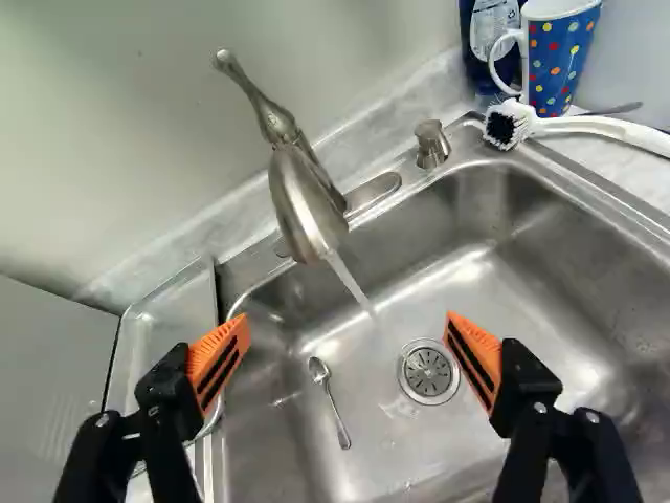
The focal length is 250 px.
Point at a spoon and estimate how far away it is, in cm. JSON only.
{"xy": [319, 372], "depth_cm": 51.7}
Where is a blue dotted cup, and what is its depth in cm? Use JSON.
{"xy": [555, 37], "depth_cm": 28.5}
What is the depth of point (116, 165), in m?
0.37
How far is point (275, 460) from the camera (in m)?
0.37
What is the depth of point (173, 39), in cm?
30.0
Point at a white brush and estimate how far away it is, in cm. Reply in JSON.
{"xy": [513, 121], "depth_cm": 33.9}
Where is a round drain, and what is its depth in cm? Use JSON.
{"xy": [429, 376], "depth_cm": 46.1}
